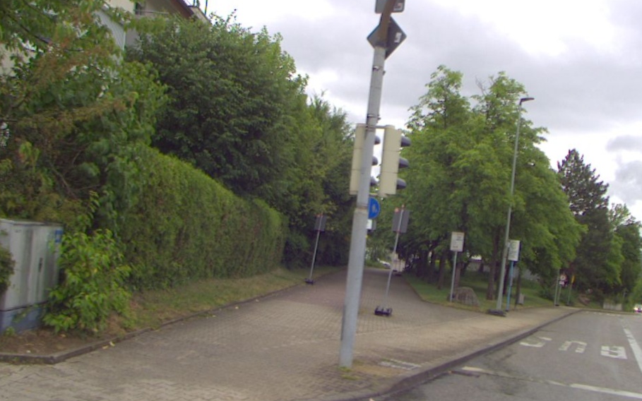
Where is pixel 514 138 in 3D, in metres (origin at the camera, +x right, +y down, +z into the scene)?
(8.39, -2.56, 30.19)

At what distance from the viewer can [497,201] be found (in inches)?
1095

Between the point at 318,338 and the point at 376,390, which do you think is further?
the point at 318,338

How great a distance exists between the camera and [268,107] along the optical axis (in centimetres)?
1962

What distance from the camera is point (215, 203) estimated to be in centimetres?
1544

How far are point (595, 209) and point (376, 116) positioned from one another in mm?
65828

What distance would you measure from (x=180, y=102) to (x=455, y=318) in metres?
11.7

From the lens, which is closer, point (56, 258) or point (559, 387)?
point (56, 258)

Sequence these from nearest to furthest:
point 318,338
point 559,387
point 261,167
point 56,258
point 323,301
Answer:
1. point 56,258
2. point 559,387
3. point 318,338
4. point 261,167
5. point 323,301

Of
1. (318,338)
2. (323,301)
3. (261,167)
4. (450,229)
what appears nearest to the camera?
(318,338)

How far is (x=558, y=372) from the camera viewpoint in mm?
12489

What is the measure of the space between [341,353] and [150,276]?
11.4 ft

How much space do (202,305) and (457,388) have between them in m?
6.01

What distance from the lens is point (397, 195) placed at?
8965 millimetres

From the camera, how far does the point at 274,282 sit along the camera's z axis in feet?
82.7

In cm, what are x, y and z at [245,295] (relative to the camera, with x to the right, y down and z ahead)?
(-192, 235, 1776)

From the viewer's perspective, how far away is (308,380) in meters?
7.90

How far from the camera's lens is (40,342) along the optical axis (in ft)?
23.8

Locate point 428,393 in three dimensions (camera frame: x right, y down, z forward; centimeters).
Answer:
(134, 231, 848)

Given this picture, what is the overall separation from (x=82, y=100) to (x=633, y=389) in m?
9.45

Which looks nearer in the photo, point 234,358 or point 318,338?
point 234,358

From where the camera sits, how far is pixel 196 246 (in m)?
14.6

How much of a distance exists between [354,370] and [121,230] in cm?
371
